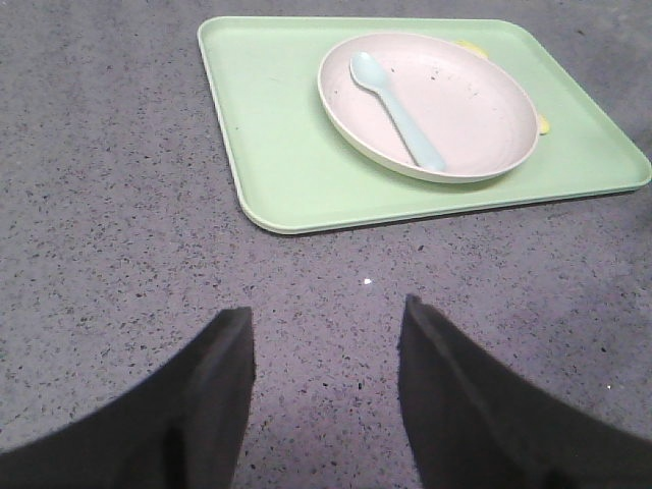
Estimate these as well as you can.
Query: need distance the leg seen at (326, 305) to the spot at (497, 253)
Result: Not in frame.
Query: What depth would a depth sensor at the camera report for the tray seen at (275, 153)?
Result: 39.8 cm.
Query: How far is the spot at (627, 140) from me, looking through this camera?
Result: 47.7 cm.
